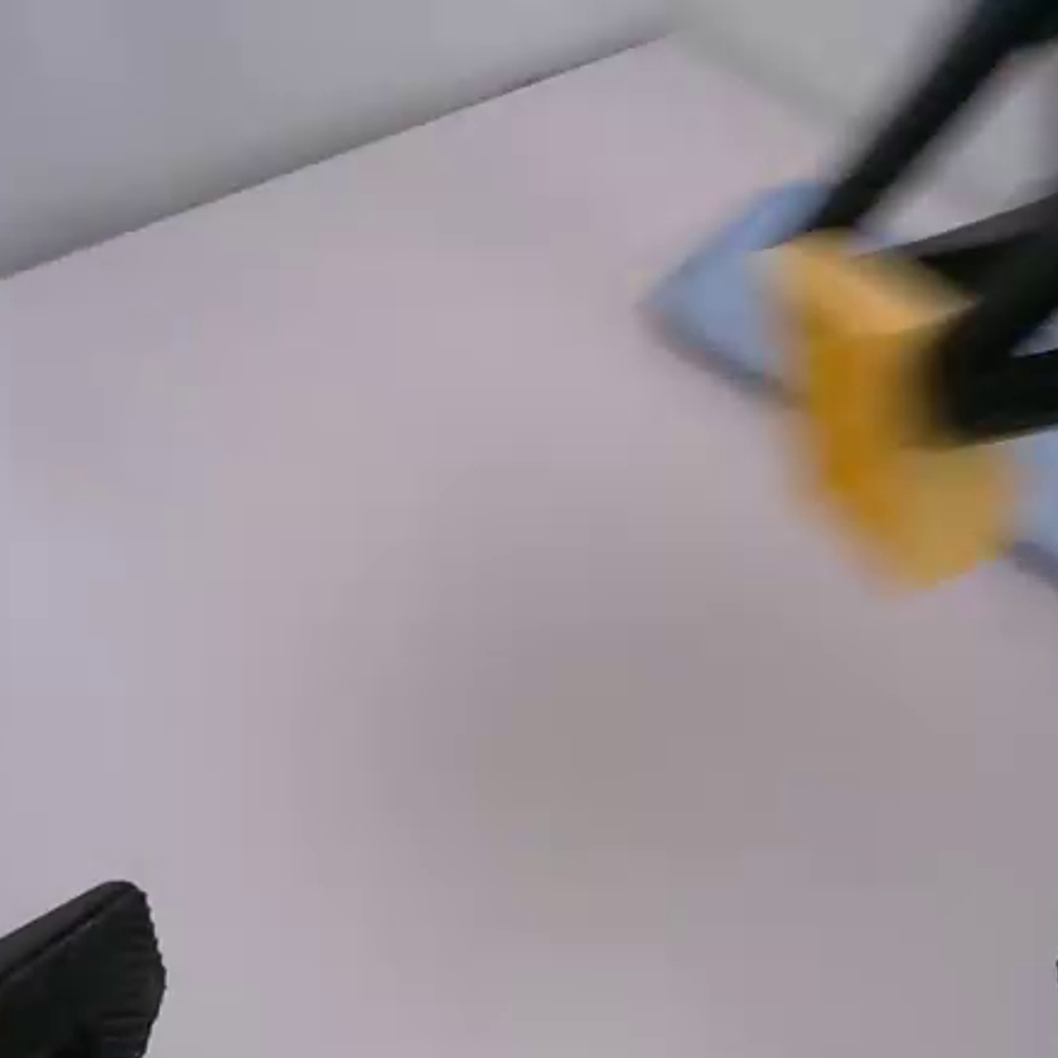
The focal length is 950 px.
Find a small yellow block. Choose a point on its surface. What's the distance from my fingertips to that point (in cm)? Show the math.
Where the fingertips would meet: pixel (615, 931), depth: about 9.5 cm
Small yellow block: pixel (931, 501), depth: about 12.9 cm
Ahead = object depth - fingertip depth = 12.9 - 9.5 = 3.4 cm
Right of the fingertips: about 4.3 cm
Down from the fingertips: about -4.6 cm
Total distance = sqrt(ahead^2 + right^2 + down^2) = sqrt(3.4^2 + 4.3^2 + (-4.6)^2) = 7.2 cm
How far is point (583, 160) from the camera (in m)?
0.638
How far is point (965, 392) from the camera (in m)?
0.118
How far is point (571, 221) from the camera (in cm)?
57.2
